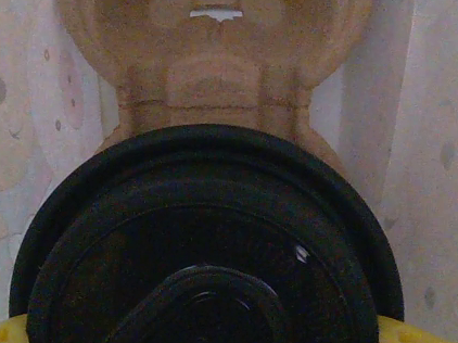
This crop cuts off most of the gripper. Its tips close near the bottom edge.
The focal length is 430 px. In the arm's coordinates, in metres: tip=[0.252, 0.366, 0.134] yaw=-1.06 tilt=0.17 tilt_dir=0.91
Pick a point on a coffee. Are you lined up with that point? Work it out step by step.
Coffee: at (205, 295)
Spot straight below the gripper: (211, 341)
Error right in the picture ≈ 0.000 m
Error up in the picture ≈ 0.019 m
Picture right, in the arm's axes = (cos(yaw), sin(yaw)) = (cos(-1.06), sin(-1.06)) = (0.489, -0.872)
Picture up, in the arm's axes = (-sin(yaw), cos(yaw)) = (0.872, 0.489)
Move = error right · picture right + error up · picture up = 0.000 · (0.489, -0.872) + 0.019 · (0.872, 0.489) = (0.017, 0.009) m
New position = tip + move = (0.252, 0.366) + (0.017, 0.009) = (0.269, 0.375) m
Length of the move = √(0.017² + 0.009²) = 0.019 m
Lined up (within 0.02 m)? 0.019 < 0.02, so yes
